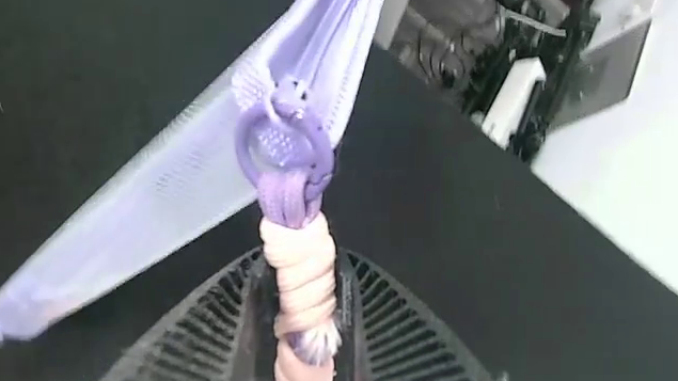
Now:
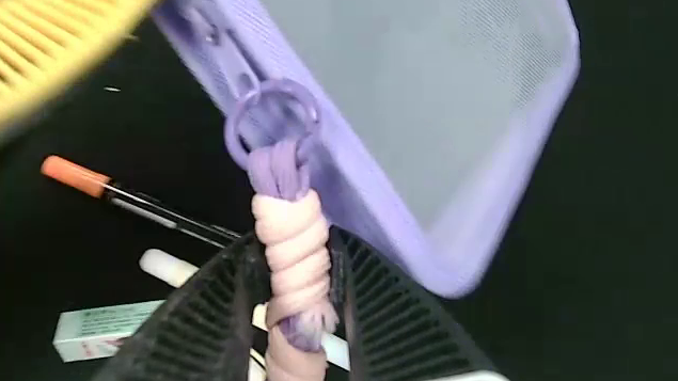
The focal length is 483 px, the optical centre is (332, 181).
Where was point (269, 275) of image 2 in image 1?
moved
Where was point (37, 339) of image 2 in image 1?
out of view
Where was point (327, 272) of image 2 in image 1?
moved
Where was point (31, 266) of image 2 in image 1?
out of view
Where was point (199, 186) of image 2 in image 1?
out of view
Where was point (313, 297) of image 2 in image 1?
moved
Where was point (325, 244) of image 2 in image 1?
moved
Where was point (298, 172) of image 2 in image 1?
moved
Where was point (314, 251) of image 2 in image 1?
moved
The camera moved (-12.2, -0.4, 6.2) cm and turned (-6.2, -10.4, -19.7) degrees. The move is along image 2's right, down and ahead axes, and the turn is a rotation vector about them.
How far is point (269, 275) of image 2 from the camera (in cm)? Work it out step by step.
In image 1: it moved, so can't triangulate
Depth by eye ≈ 12.1 cm
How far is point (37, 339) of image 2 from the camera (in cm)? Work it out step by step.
In image 1: out of view, so can't triangulate
Depth by eye ≈ 21.5 cm
